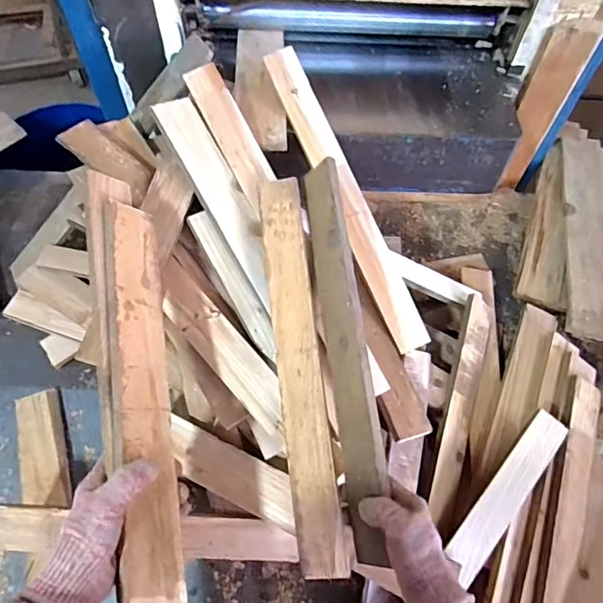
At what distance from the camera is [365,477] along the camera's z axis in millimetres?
516

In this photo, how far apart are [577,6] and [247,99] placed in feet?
1.687

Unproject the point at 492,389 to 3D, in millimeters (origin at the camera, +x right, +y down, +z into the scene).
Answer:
(298, 138, 728)

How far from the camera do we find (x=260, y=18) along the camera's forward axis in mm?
783

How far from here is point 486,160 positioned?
2.419 feet

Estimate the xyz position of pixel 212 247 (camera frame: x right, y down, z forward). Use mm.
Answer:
(-124, -75, 649)

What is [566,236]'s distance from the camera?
2.844 feet

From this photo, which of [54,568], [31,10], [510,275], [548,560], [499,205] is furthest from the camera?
[31,10]

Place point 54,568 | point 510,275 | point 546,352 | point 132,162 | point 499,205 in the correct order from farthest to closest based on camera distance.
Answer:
point 499,205 > point 510,275 > point 546,352 > point 132,162 > point 54,568

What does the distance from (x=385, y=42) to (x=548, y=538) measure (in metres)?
0.824

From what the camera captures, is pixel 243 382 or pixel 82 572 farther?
pixel 243 382

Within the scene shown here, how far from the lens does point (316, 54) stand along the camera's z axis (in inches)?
31.56

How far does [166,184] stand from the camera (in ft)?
2.136

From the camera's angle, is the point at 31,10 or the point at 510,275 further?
the point at 31,10

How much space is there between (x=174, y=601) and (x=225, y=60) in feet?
2.532

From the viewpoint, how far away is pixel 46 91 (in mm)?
2190

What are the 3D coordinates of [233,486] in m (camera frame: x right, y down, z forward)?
(-0.089, 0.245, 0.616)

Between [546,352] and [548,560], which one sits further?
[546,352]

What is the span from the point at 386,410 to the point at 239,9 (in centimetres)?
67.6

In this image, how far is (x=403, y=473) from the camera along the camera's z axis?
632mm

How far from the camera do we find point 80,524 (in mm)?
405

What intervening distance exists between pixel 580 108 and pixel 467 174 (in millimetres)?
1860

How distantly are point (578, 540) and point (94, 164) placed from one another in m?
0.834
